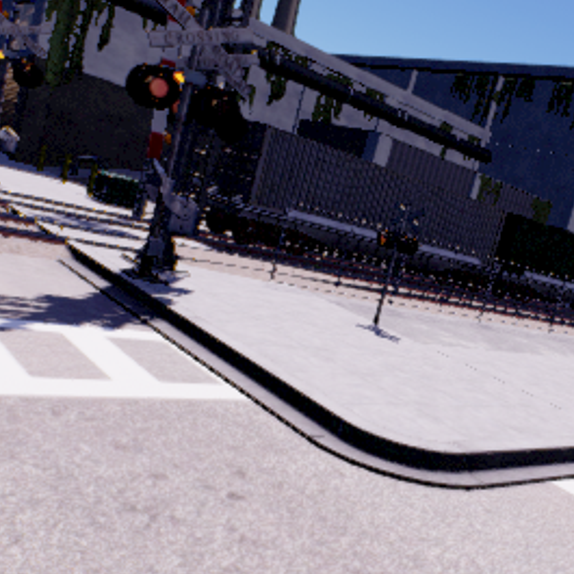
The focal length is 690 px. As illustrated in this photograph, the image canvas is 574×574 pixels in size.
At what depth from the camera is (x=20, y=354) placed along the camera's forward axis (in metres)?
8.85

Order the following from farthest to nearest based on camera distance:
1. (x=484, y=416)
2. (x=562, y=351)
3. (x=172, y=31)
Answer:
(x=562, y=351) → (x=172, y=31) → (x=484, y=416)

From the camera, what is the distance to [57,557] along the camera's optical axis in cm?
482

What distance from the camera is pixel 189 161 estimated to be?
1548 centimetres

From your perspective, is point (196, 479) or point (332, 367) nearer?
point (196, 479)

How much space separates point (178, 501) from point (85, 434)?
142 cm

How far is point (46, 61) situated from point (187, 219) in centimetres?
2546

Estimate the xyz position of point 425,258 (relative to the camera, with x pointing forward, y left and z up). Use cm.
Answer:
(2782, -574, 112)

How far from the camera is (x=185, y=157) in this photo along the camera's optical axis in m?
15.4

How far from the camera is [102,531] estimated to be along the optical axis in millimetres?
5233

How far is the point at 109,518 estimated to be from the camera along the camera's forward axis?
543cm

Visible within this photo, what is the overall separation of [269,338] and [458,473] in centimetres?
459

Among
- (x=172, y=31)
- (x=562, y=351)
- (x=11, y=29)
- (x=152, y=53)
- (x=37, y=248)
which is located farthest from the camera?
(x=152, y=53)

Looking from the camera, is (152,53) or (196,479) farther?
(152,53)

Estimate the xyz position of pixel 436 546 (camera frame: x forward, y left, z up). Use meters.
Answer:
(5.89, -1.33, -2.31)

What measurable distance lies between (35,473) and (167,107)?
870cm

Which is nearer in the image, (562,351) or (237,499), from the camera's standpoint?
(237,499)

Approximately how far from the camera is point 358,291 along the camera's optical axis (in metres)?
20.5

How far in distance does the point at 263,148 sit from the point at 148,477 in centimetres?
1788

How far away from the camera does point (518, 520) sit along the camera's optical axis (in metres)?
6.81

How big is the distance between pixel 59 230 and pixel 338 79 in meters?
30.5

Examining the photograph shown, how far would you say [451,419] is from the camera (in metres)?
9.17

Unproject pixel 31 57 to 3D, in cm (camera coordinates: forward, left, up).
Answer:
(3627, 1113, 1043)
